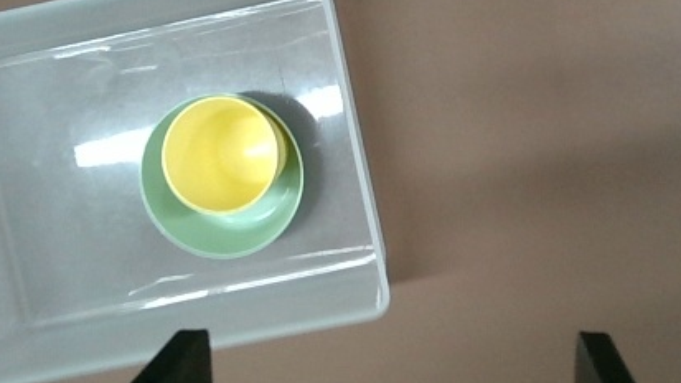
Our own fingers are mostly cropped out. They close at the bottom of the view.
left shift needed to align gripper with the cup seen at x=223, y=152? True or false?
true
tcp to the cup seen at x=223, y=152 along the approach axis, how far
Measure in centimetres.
31.1
